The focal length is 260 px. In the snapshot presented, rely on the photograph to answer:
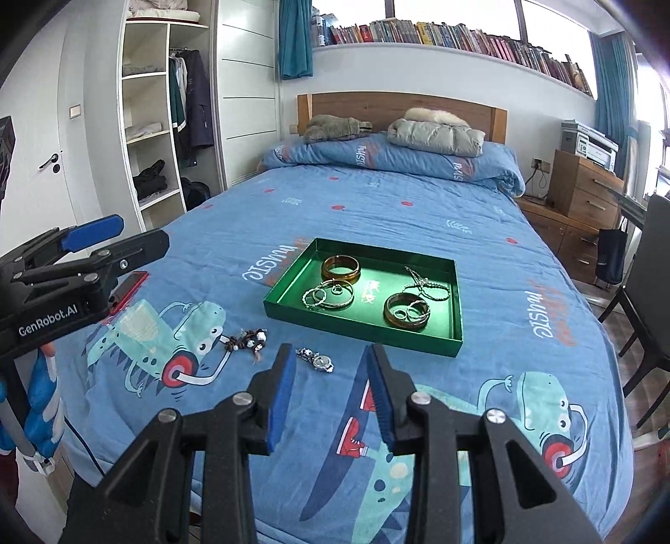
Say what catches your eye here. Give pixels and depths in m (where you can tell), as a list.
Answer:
- silver watch [316, 360]: 0.331 m
- beaded bracelet [247, 339]
- chain necklace [425, 285]
- amber bangle [340, 276]
- green tray [360, 335]: 0.356 m

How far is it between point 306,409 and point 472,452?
25.0 cm

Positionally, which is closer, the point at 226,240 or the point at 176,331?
the point at 176,331

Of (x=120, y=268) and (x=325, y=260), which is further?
(x=325, y=260)

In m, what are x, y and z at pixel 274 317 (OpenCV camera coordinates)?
(-0.091, 0.056, 0.397)

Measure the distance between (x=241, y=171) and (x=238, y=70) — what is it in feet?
2.548

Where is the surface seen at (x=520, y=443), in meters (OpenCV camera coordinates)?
(0.056, 0.048, 0.049)

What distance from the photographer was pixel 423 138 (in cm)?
114.9

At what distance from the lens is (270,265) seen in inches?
20.72

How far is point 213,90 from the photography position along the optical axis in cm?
115.4

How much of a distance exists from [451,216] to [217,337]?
0.776 metres

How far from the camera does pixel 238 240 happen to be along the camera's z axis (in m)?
0.636

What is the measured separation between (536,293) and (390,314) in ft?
1.176

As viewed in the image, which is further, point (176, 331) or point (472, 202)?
point (472, 202)

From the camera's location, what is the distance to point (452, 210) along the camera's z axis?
83.0 cm

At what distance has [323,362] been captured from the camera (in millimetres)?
328

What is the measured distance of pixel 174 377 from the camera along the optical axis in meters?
0.311

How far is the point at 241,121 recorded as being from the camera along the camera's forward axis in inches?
57.53
